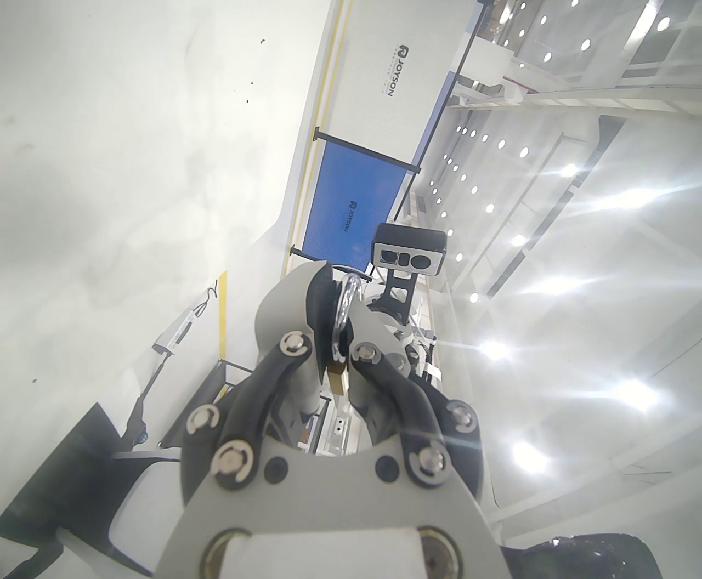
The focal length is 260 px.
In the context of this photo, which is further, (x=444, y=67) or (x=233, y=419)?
(x=444, y=67)

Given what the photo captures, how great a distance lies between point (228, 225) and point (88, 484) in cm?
70.1

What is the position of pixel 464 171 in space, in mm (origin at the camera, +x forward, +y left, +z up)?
(6481, -3114, 2947)

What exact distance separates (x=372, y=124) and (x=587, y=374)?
13.984 ft

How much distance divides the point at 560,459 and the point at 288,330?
5265 mm

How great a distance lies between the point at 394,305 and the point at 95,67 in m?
0.294

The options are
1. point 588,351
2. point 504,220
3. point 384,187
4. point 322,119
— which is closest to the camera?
point 322,119

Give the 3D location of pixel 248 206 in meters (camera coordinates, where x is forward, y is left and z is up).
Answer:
(0.438, 0.156, 0.139)

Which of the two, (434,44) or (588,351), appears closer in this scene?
(434,44)

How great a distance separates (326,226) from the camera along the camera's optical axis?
3338mm

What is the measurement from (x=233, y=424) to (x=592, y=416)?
5.010 m

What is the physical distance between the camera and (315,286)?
0.373 feet

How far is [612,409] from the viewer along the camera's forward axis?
3120mm

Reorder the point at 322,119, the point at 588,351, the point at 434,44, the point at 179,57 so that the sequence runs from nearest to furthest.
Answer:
the point at 179,57 < the point at 434,44 < the point at 322,119 < the point at 588,351

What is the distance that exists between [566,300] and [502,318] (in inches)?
43.01

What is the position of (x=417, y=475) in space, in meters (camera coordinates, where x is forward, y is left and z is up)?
(0.056, -0.017, -0.041)

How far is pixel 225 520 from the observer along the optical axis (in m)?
0.049

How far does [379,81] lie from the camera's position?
2311 millimetres

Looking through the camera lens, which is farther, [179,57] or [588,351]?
[588,351]

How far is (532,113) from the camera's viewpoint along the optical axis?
4935 millimetres

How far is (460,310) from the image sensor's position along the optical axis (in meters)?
5.663

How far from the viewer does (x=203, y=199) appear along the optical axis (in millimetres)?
305

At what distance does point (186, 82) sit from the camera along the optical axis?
0.208m
